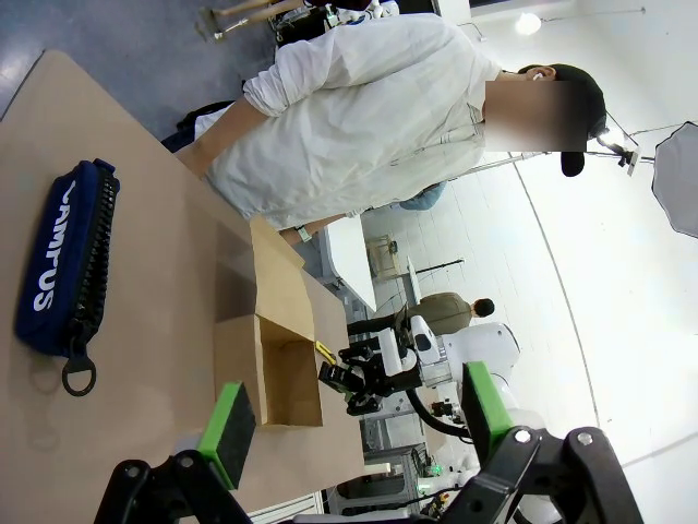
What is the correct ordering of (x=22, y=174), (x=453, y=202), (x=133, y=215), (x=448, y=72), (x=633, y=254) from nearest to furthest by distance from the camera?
(x=22, y=174), (x=133, y=215), (x=448, y=72), (x=633, y=254), (x=453, y=202)

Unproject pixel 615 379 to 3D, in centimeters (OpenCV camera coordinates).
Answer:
(283.2, 119.5, 344.9)

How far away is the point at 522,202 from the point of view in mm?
4478

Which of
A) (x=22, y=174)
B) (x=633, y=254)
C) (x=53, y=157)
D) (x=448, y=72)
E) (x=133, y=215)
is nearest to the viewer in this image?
(x=22, y=174)

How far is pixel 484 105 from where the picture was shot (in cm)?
73.0

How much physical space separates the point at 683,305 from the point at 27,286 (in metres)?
5.090

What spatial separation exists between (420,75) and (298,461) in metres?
0.823

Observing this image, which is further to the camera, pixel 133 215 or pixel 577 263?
pixel 577 263

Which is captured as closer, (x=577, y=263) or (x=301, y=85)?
(x=301, y=85)

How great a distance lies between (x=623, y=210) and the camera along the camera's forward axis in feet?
12.918

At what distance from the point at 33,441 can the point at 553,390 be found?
438.7cm

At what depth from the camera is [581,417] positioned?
3.476 meters

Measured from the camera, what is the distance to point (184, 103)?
78.43 inches

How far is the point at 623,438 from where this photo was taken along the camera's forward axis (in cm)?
318.0

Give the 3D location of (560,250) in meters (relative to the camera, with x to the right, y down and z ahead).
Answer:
(2.416, -0.200, 4.137)

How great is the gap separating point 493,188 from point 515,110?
4.294 meters

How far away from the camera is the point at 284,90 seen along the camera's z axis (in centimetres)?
67.9

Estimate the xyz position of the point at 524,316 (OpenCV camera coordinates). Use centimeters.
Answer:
(191.9, 53.6, 408.6)

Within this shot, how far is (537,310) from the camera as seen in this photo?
404.9 cm

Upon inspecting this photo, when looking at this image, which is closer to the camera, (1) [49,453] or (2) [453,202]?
(1) [49,453]

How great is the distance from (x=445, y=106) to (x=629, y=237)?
4.387 meters

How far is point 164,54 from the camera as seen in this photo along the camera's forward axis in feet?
6.015

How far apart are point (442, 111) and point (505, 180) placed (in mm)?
4390
